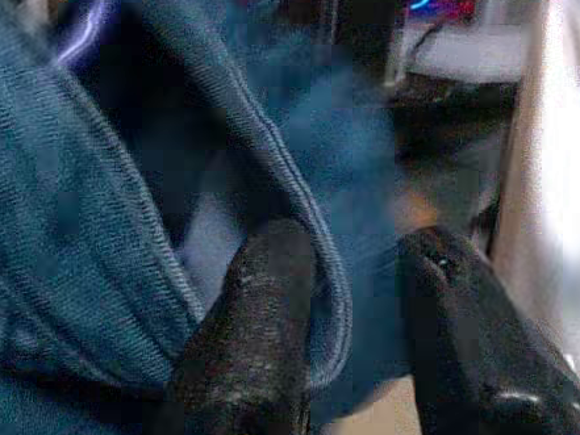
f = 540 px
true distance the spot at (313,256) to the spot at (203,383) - 4 cm.
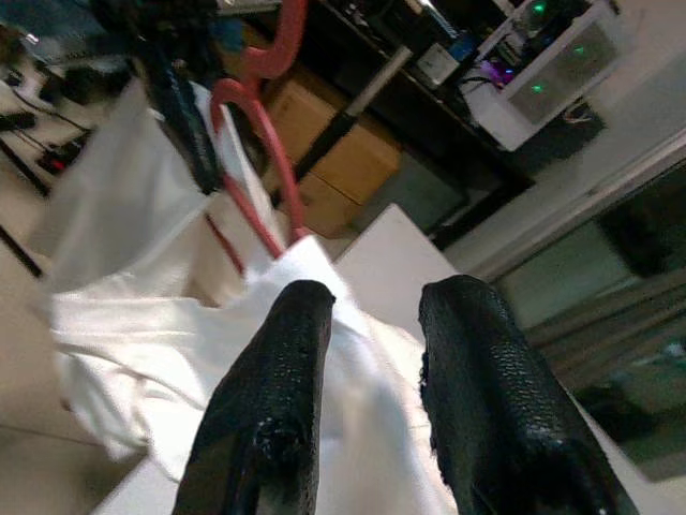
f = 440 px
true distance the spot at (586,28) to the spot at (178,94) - 130 cm.
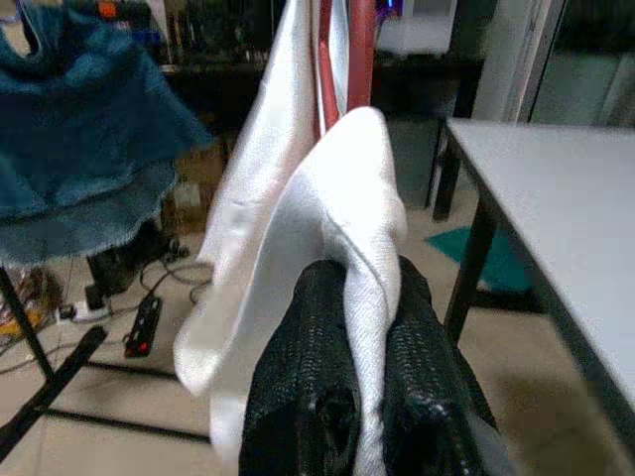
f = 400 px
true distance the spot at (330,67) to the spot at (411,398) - 12 cm.
